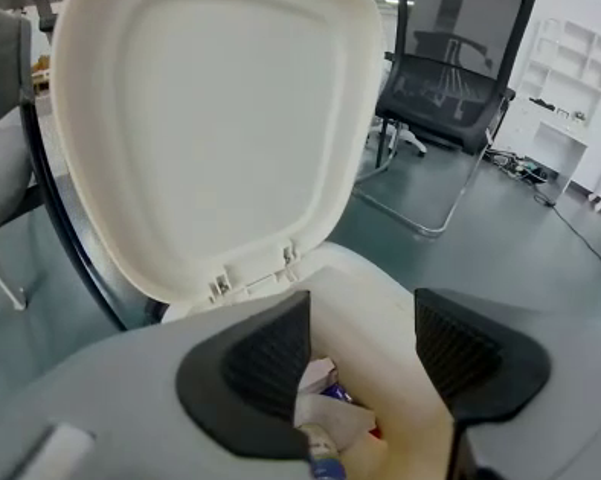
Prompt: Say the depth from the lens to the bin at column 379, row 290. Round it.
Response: 23 cm

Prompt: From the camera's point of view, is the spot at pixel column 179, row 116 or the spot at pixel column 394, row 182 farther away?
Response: the spot at pixel column 394, row 182

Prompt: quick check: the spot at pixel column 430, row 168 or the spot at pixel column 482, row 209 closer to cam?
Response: the spot at pixel column 482, row 209

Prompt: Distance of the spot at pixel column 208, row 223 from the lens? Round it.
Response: 17 cm

